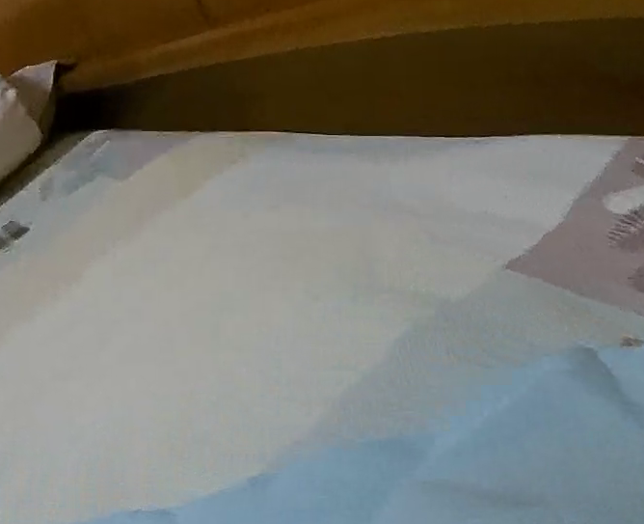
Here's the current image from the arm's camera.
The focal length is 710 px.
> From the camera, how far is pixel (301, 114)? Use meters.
0.441
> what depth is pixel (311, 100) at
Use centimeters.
42.3
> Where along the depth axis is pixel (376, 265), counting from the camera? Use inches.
10.6
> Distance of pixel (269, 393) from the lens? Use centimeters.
22.9
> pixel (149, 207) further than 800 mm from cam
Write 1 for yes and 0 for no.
0
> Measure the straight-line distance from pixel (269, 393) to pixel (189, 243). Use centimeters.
15.9
